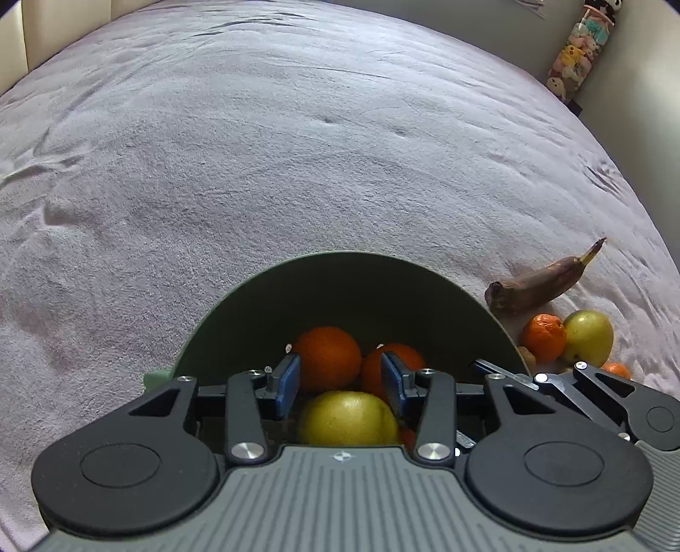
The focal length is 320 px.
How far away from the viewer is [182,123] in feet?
1.076

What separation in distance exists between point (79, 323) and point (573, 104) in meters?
2.839

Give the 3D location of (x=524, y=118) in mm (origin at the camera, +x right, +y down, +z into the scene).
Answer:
(461, -415, 621)

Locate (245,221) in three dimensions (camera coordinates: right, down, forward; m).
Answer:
(-0.084, -0.054, 0.267)

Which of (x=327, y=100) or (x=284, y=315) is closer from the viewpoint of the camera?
(x=284, y=315)

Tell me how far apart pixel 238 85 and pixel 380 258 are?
40.8 centimetres

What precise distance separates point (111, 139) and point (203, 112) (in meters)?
0.129

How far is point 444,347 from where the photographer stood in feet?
0.662

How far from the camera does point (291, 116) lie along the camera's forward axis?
0.374 meters

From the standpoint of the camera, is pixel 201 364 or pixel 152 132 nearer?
pixel 201 364

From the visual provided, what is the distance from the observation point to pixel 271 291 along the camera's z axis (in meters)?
0.159

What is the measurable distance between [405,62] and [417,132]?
1.218 ft

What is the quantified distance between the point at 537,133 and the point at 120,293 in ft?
2.726

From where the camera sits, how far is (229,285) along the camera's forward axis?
23.2 cm

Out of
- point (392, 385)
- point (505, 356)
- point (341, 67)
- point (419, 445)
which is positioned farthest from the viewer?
point (341, 67)

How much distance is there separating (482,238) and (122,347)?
0.357 metres

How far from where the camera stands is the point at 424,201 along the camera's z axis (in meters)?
0.333

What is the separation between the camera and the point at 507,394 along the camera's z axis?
0.085m

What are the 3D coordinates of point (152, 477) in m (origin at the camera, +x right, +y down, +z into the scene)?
(-0.038, 0.039, 0.047)

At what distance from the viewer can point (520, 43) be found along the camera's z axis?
58.51 inches

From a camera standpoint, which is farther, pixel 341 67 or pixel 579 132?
pixel 579 132

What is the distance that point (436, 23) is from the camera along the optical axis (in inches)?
58.65

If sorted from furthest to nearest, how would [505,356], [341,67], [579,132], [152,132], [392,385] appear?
[579,132] > [341,67] > [152,132] > [505,356] > [392,385]
